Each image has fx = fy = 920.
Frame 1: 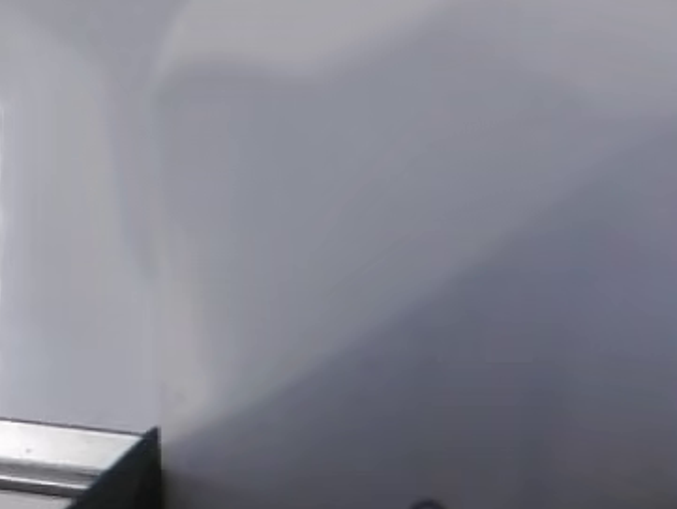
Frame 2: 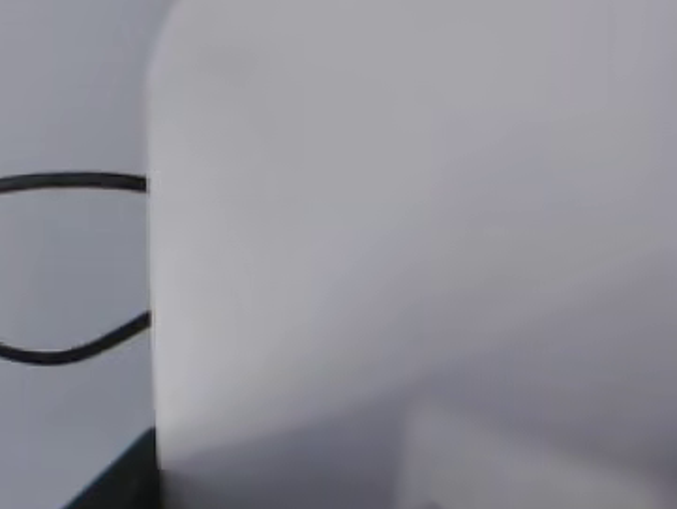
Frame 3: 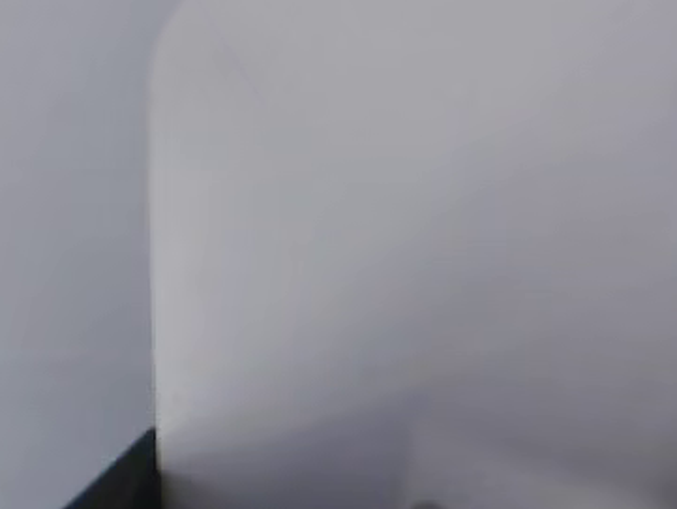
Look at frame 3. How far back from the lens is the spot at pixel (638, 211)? About 0.091 m.
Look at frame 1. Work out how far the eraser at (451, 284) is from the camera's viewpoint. That's 0.093 m.
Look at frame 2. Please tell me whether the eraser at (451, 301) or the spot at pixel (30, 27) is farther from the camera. The spot at pixel (30, 27) sits farther back.
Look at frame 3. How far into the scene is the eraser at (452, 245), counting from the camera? That's 0.094 m.
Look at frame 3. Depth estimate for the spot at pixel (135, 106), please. Its depth is about 0.150 m.
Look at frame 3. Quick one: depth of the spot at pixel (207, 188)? Approximately 0.096 m.
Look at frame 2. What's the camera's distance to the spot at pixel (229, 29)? Depth: 0.092 m.
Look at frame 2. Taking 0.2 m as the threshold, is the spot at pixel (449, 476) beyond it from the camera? No
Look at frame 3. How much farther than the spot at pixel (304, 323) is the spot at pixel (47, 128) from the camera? That's about 0.058 m.
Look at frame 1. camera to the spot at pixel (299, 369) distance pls Around 0.097 m.
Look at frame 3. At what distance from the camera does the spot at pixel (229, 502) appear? Roughly 0.102 m from the viewpoint.
